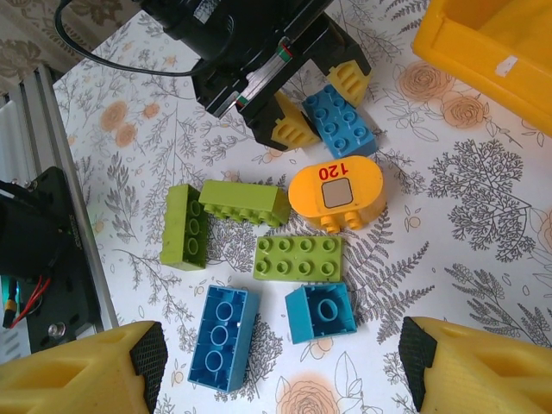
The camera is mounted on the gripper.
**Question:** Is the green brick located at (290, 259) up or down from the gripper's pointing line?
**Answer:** It's down in the gripper's frame.

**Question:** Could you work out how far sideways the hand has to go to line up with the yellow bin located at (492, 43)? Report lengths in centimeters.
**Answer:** 13.1 centimeters to the right, approximately.

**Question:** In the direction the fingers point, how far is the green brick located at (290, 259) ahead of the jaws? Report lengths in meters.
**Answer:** Roughly 0.131 meters.

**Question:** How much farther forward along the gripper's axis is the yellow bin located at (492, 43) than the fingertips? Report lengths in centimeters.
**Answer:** 15.6 centimeters.

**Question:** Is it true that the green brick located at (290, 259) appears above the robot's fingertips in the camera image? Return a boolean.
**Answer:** True.

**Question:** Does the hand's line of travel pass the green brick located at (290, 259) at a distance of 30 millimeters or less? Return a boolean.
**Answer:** False

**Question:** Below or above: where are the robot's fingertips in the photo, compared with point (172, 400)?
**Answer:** The robot's fingertips appear above point (172, 400) in the photo.

